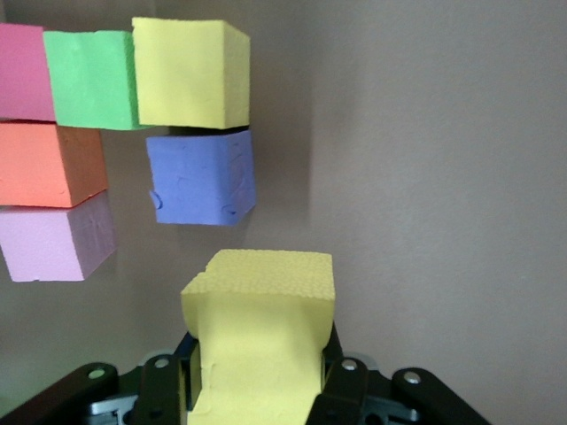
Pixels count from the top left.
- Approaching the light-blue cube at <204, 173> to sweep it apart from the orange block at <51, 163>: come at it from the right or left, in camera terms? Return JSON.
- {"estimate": "left"}
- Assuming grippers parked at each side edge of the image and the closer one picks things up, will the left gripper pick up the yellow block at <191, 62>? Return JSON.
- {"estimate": "yes"}
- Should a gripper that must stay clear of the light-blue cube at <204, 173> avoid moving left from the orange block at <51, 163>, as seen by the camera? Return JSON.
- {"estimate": "no"}
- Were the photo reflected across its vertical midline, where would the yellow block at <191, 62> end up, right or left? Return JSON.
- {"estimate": "right"}
